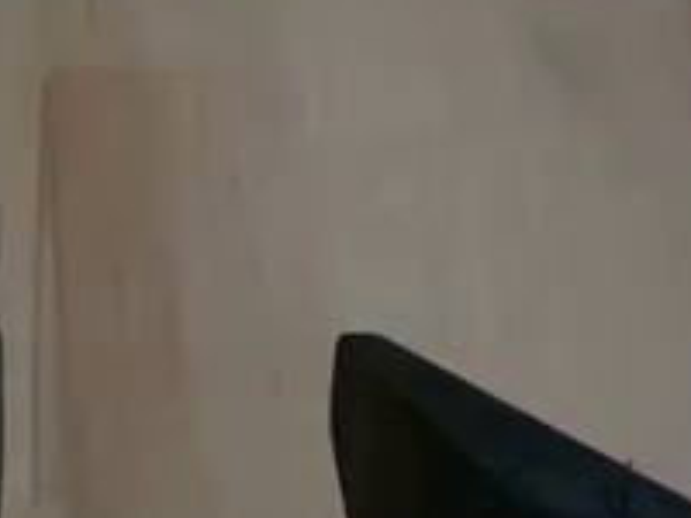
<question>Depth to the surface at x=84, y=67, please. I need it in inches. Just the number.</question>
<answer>7.4</answer>
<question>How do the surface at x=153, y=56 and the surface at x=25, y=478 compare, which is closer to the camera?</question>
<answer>surface at x=25, y=478</answer>
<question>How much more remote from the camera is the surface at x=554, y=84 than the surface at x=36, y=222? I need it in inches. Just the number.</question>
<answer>1.7</answer>
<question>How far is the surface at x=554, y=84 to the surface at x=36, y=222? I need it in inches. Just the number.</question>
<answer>4.0</answer>
